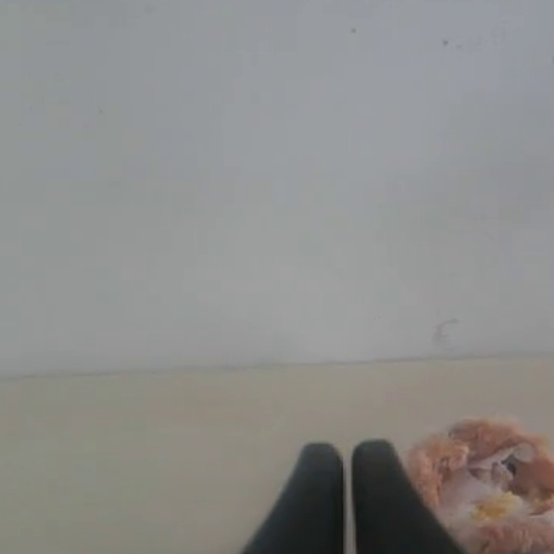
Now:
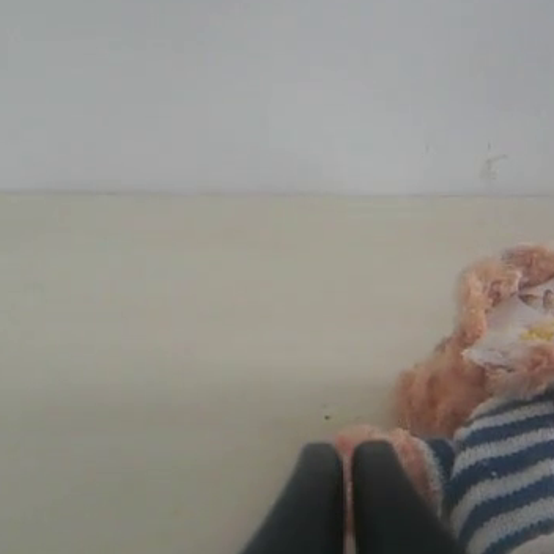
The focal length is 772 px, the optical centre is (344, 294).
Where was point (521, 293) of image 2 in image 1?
[470, 467]
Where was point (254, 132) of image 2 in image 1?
[213, 309]
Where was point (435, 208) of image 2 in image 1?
[390, 373]
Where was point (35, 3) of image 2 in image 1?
[5, 202]
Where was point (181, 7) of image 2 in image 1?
[144, 200]
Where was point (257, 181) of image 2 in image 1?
[217, 354]
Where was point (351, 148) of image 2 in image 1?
[308, 319]
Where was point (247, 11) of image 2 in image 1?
[206, 201]
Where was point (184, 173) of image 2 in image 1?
[146, 350]
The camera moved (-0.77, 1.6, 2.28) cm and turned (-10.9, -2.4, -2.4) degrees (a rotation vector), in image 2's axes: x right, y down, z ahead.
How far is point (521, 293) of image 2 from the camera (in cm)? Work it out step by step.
In image 1: (470, 467)
Lens distortion: small
Without the rotation = (470, 467) rotated by (10.9, 2.4, 2.4) degrees = (496, 324)
Parallax in y = 324 - 293 = 31 px
Pixels from centre = 324 - 294 = 30 px
Depth = (focal length · move down - pixels from centre · move ahead) / parallax = (772 · 1.6 - 30 · 2.28) / 31 = (1235.2 - 68.4) / 31 = 1166.8 / 31 = 37.6 cm
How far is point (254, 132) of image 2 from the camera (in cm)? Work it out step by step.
In image 1: (213, 309)
Lens distortion: small
Without the rotation = (213, 309) rotated by (10.9, 2.4, 2.4) degrees = (247, 156)
Parallax in y = 156 - 132 = 24 px
Pixels from centre = 156 - 294 = -138 px
Depth = (focal length · move down - pixels from centre · move ahead) / parallax = (772 · 1.6 - (-138) · 2.28) / 24 = (1235.2 - (-314.64)) / 24 = 1549.84 / 24 = 64.6 cm
